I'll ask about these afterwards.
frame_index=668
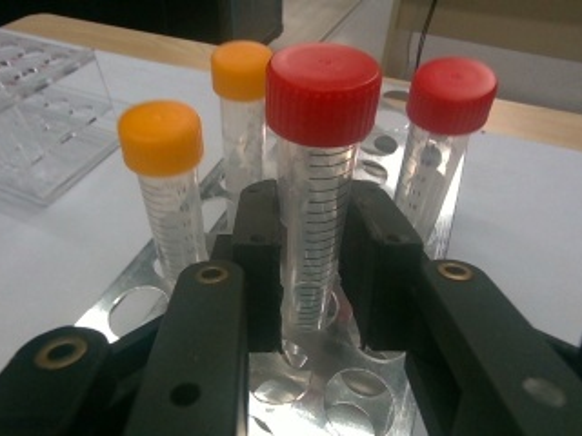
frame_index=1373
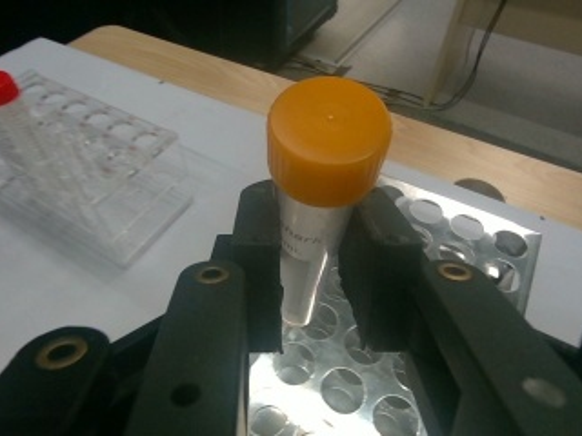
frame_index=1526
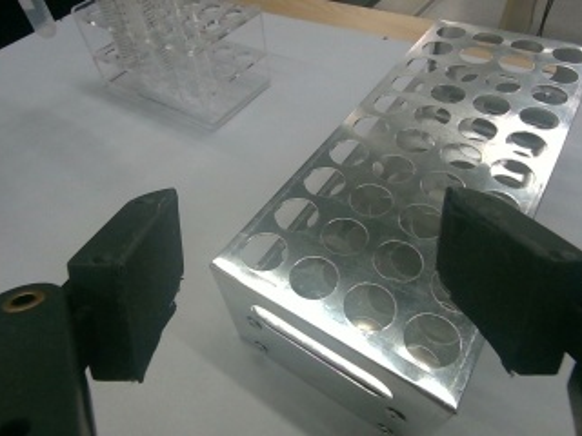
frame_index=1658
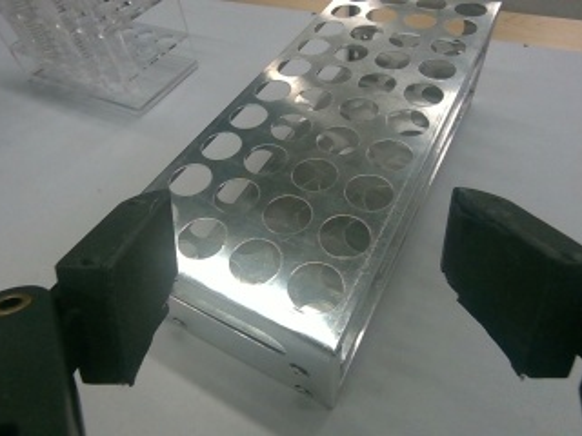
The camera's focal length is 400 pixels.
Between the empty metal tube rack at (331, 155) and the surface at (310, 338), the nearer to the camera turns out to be the surface at (310, 338).
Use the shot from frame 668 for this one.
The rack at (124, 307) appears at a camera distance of 4.5 inches.
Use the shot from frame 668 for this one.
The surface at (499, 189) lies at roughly 11.0 inches from the camera.
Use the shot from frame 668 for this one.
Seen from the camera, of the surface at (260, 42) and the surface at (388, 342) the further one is the surface at (260, 42).
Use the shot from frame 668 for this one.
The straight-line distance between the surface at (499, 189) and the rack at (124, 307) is 10.2 inches.
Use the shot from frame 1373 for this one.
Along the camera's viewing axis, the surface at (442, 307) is 2.6 inches out.
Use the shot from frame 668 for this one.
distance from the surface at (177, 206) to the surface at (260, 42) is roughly 75.2 inches
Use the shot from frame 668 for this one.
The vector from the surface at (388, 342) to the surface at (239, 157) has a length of 3.3 inches.
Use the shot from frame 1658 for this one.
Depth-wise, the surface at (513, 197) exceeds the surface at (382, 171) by 3.2 inches.
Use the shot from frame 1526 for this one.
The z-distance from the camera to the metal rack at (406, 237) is 6.4 inches.
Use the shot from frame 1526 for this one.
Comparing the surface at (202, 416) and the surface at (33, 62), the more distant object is the surface at (33, 62).
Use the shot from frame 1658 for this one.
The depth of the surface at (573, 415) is 6.6 inches.
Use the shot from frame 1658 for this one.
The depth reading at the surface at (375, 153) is 6.7 inches.
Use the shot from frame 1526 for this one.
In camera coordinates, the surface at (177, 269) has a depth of 3.7 inches.
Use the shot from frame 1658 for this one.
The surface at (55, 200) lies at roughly 10.7 inches from the camera.
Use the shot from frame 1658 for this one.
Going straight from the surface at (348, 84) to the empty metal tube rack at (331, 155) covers 2.1 inches.
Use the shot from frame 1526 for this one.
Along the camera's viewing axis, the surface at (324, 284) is 6.0 inches out.
